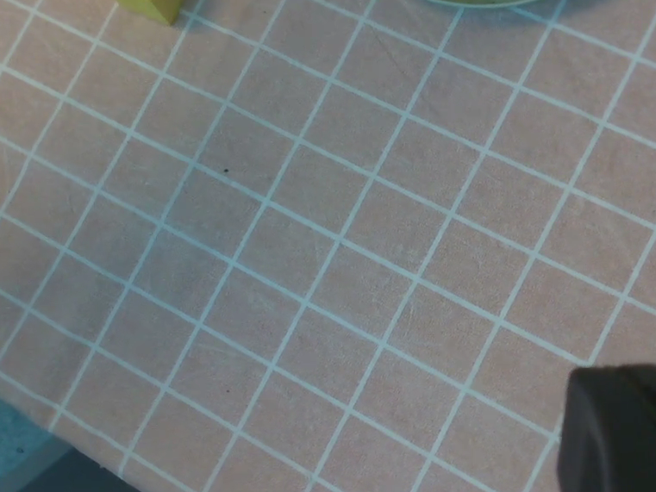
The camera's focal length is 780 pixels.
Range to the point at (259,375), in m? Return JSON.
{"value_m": 0.429}
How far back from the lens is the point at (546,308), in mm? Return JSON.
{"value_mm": 410}
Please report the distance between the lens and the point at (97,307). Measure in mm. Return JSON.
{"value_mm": 451}
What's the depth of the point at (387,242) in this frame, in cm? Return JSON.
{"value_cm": 42.9}
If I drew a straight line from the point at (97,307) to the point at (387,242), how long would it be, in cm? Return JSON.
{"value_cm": 17.1}
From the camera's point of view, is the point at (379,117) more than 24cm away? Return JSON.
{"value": true}
